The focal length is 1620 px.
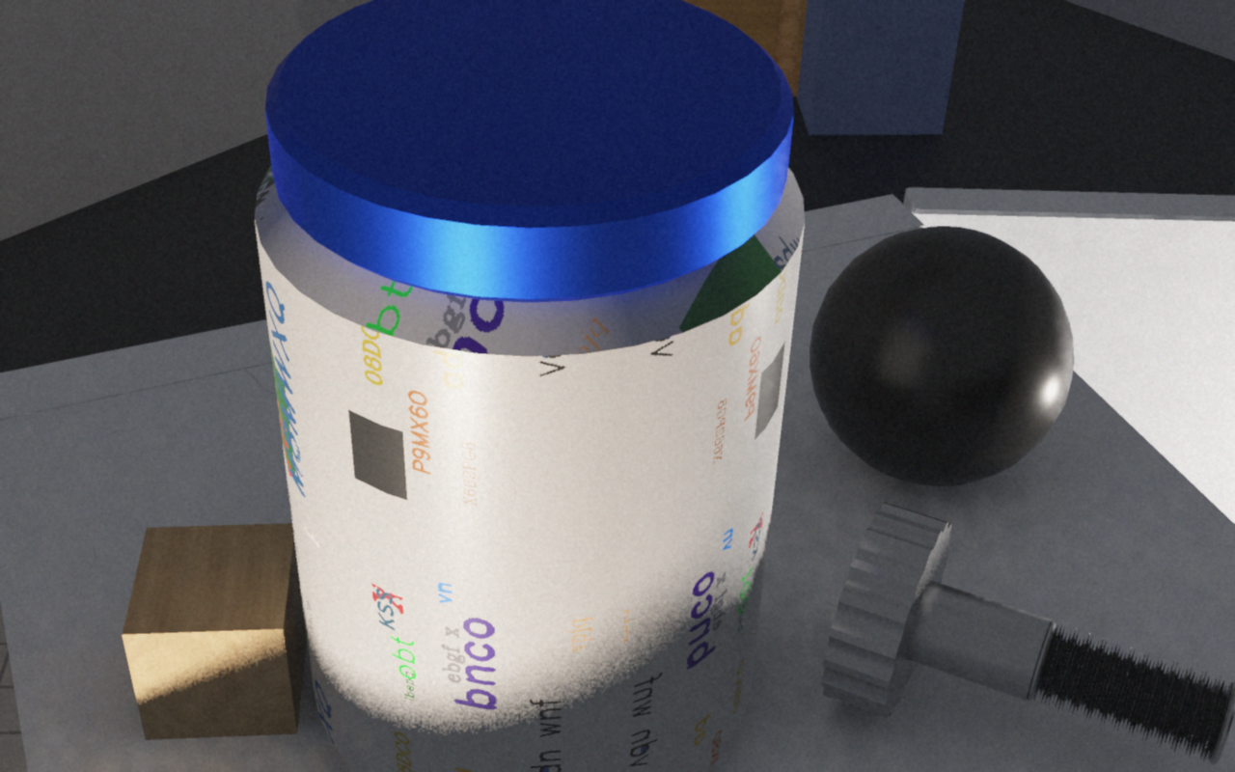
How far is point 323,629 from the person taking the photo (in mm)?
273

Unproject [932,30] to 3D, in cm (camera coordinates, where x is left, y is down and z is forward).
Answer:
(-63.5, -71.7, 326.8)

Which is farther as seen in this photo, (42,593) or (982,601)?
(42,593)

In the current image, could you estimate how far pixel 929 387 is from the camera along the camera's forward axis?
329 millimetres

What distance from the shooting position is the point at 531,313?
21.7 cm

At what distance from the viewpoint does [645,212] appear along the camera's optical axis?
211mm

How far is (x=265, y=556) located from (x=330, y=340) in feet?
0.283

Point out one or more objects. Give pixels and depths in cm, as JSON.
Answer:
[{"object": "bolt", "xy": [994, 645], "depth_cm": 29.2}, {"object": "cube", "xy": [217, 631], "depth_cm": 28.4}]

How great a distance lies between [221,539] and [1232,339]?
320 mm

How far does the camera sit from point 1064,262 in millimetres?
470

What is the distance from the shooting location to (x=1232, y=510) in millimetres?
528

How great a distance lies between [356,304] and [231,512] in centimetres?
14.3

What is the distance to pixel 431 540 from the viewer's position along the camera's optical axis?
0.239 m

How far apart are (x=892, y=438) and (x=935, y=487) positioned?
0.106 feet

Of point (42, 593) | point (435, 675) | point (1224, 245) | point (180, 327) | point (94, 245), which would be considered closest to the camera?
point (435, 675)

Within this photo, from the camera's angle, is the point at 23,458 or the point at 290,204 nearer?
the point at 290,204

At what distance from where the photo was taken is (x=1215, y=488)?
0.522 metres

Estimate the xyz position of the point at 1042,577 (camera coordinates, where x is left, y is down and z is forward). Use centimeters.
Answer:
(-9.0, 4.0, 34.1)
